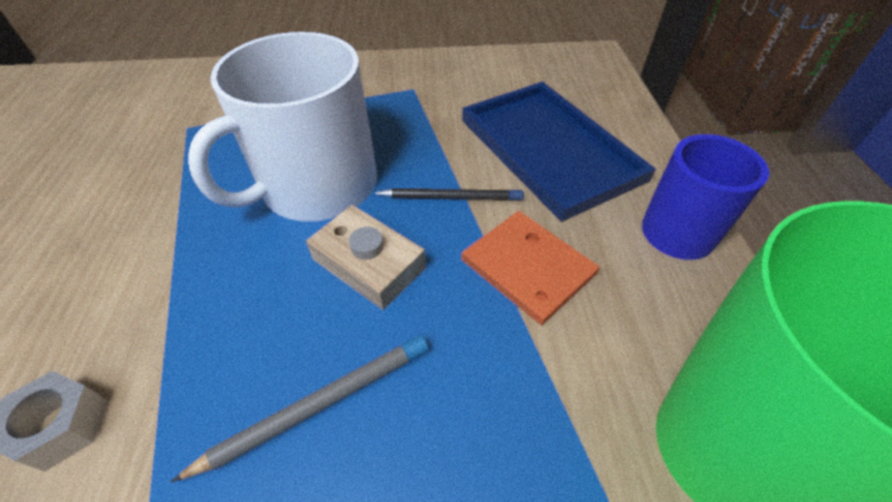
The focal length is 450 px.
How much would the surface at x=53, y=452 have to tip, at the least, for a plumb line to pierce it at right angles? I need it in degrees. 90
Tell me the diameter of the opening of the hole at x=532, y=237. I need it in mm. 9
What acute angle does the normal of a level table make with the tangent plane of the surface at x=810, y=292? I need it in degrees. 5
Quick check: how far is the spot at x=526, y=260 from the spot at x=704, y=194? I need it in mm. 109
